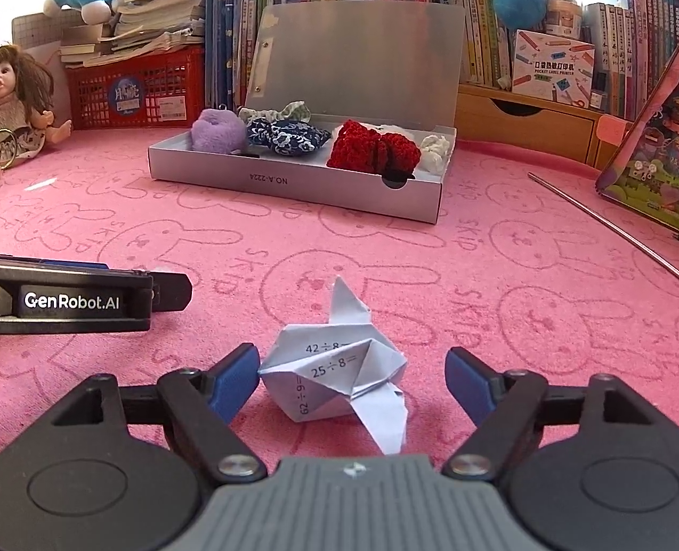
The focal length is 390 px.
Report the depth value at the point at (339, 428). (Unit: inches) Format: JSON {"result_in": 5.9}
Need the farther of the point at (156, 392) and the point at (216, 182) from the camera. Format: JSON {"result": "point at (216, 182)"}
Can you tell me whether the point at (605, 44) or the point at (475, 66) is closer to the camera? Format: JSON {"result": "point at (605, 44)"}
